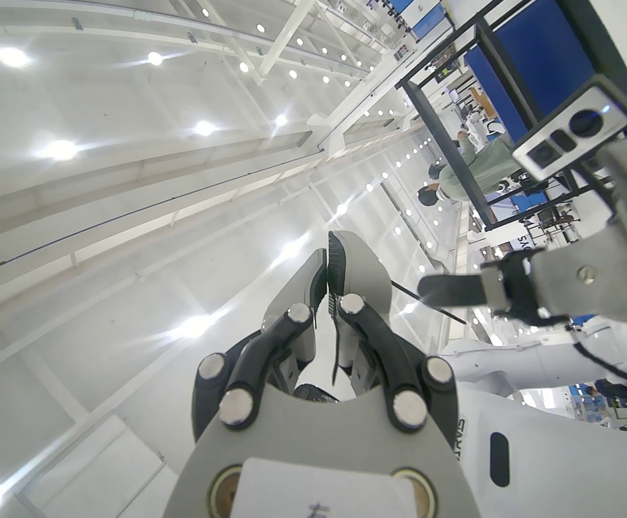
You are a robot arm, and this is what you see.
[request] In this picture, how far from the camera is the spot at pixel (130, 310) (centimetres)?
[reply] Roughly 370.8cm
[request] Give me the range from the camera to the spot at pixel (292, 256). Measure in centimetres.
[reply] Roughly 479.4cm
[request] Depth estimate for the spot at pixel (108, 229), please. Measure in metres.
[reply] Roughly 3.474m
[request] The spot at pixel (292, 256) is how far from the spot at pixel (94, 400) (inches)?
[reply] Roughly 157.7in
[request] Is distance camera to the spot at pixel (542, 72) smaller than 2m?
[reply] Yes
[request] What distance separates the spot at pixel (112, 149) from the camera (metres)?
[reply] Roughly 3.140m
